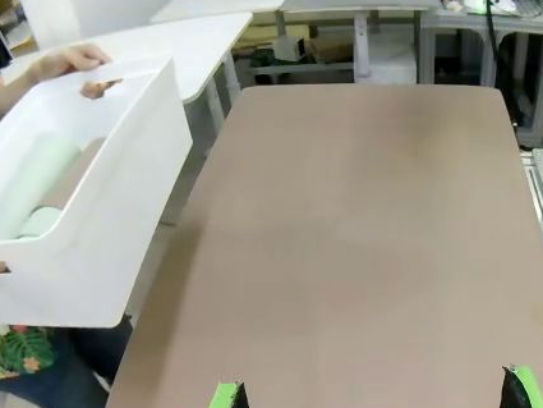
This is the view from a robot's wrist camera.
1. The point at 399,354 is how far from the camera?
21.5 inches
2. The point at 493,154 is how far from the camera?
31.2 inches
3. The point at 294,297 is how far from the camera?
25.3 inches
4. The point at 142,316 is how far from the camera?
26.3 inches
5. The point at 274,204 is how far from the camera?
31.3 inches
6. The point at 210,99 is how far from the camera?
62.7 inches
